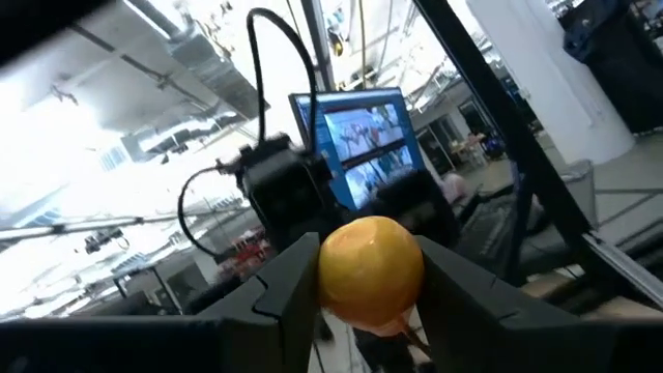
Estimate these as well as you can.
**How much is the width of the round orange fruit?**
1.1 inches.

